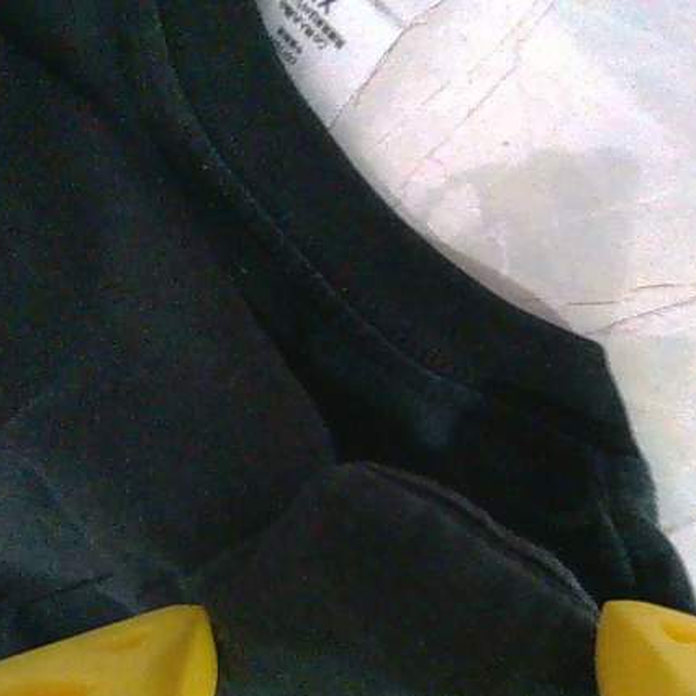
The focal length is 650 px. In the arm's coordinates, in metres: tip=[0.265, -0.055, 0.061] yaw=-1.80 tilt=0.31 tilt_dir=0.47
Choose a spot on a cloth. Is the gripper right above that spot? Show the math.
Cloth: pixel (402, 608)
Spot straight below the gripper: (408, 624)
Offset right in the picture ≈ -0.001 m
Offset up in the picture ≈ 0.001 m
Picture right, in the arm's axes = (cos(yaw), sin(yaw)) = (cos(-1.80), sin(-1.80)) = (-0.227, -0.974)
Picture up, in the arm's axes = (-sin(yaw), cos(yaw)) = (0.974, -0.227)
Move = offset right × picture right + offset up × picture up = -0.001 × (-0.227, -0.974) + 0.001 × (0.974, -0.227) = (0.001, 0.001) m
New position = tip + move = (0.265, -0.055) + (0.001, 0.001) = (0.266, -0.054) m
Length of the move = √(0.001² + 0.001²) = 0.001 m
Lined up (within 0.02 m)? 0.001 < 0.02, so yes
